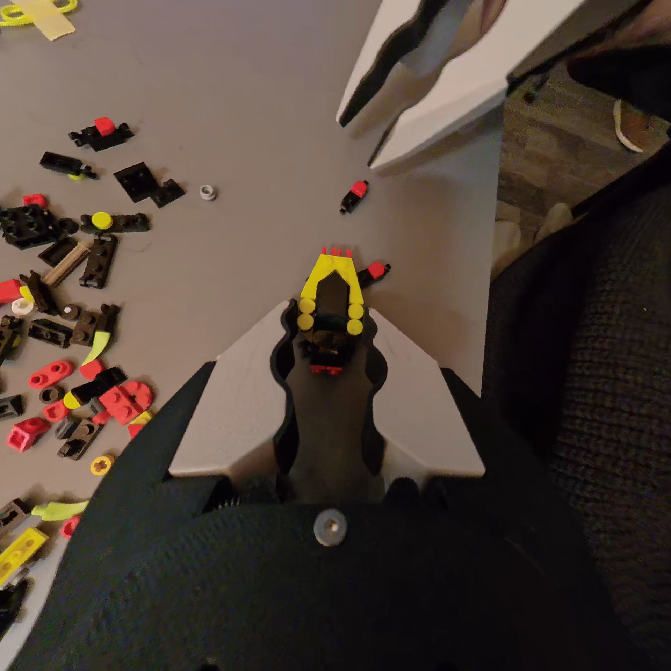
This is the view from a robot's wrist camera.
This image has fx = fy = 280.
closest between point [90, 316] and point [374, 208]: Point [90, 316].
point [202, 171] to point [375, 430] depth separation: 3.5 inches.
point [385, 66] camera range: 5.4 inches.
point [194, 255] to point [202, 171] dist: 2.0 inches.
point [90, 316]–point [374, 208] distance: 6.4 inches.
